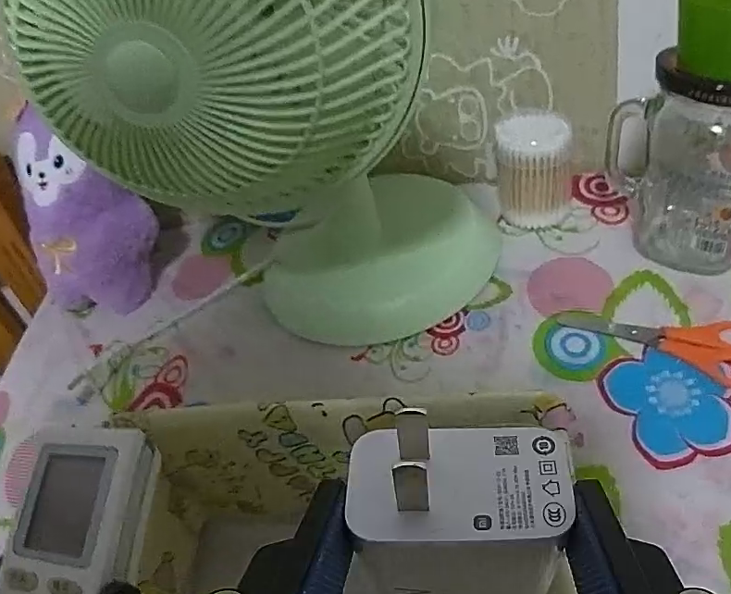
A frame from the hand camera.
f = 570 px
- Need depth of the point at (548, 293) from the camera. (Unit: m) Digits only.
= 0.358
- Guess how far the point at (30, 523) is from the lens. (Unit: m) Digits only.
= 0.149
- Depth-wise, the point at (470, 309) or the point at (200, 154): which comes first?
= point at (200, 154)
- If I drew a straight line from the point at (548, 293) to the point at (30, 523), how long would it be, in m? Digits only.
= 0.317
